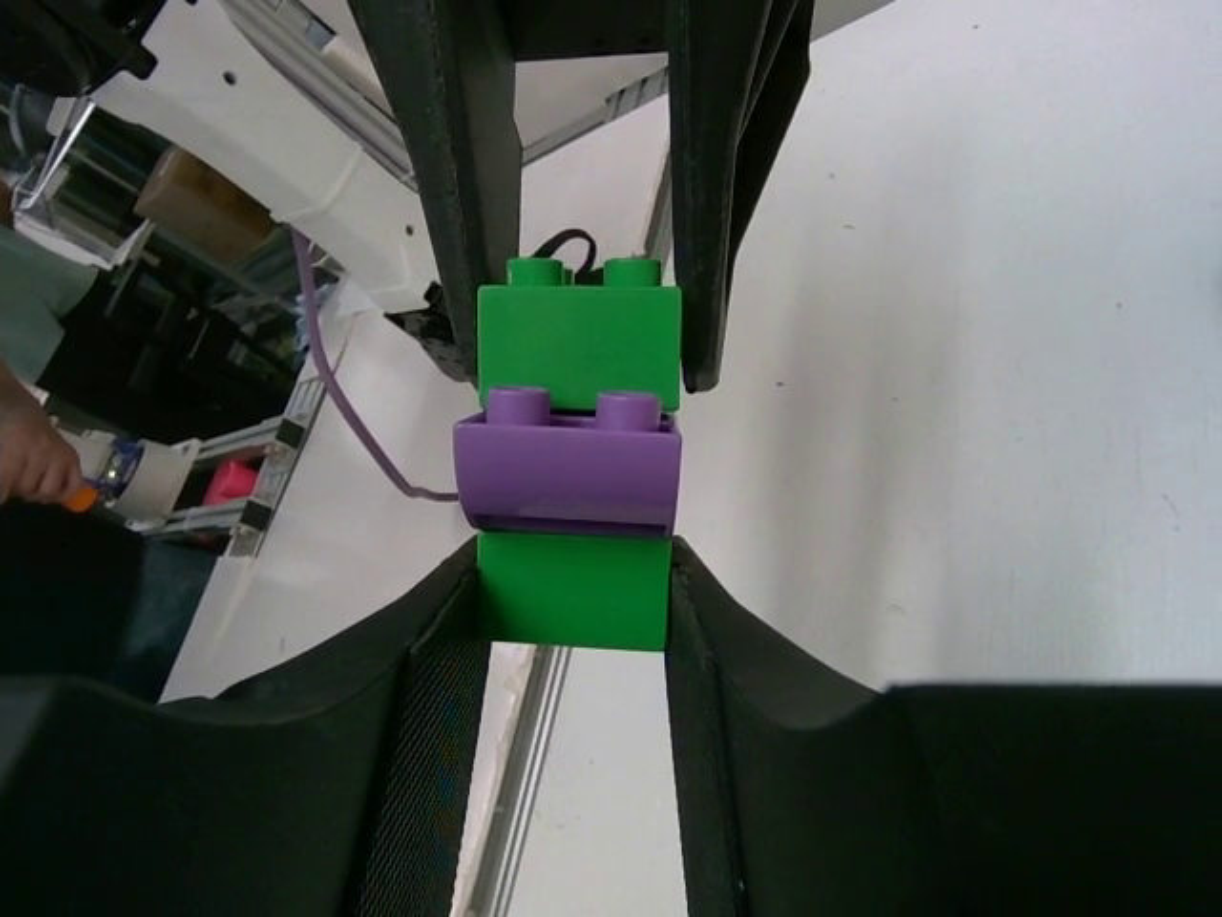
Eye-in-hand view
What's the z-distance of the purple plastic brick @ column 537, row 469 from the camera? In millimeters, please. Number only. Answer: 105
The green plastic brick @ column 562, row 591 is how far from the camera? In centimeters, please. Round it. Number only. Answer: 12
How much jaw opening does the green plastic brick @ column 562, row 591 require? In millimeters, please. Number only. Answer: 18
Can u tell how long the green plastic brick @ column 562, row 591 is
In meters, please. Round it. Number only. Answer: 0.03
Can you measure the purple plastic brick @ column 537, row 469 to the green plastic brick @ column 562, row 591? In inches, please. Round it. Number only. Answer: 1
